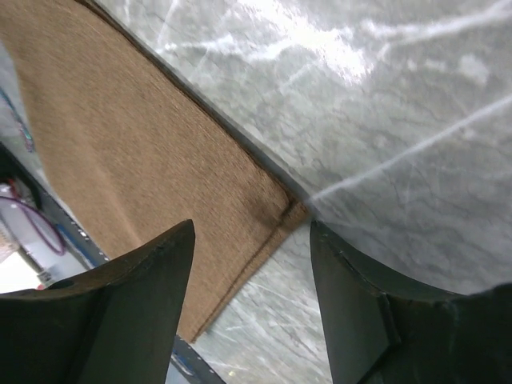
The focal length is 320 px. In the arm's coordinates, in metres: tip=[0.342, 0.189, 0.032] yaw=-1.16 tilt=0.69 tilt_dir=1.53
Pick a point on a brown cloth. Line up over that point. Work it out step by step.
Brown cloth: at (139, 162)
Where the gripper would land: (269, 213)
Gap right in the picture ≈ -0.106 m
Gap up in the picture ≈ -0.004 m
Picture right, in the arm's axes = (cos(yaw), sin(yaw)) = (cos(-1.16), sin(-1.16)) = (0.399, -0.917)
Picture up, in the arm's axes = (-sin(yaw), cos(yaw)) = (0.917, 0.399)
Move = gap right × picture right + gap up × picture up = -0.106 × (0.399, -0.917) + (-0.004) × (0.917, 0.399) = (-0.046, 0.096) m
Goal = tip + move = (0.342, 0.189) + (-0.046, 0.096) = (0.296, 0.285) m
Distance to move = √((-0.046)² + 0.096²) = 0.106 m
Lined up before moving (within 0.02 m)? 0.106 ≥ 0.02, so no
